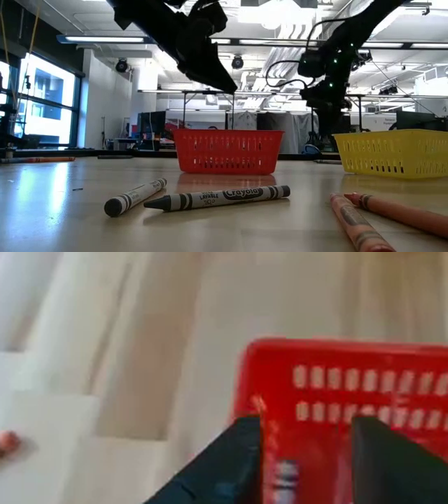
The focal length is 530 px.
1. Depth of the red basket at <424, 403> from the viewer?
21.2 centimetres.
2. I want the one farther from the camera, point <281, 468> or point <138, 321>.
Point <138, 321>.
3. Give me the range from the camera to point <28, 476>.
26.3 centimetres.
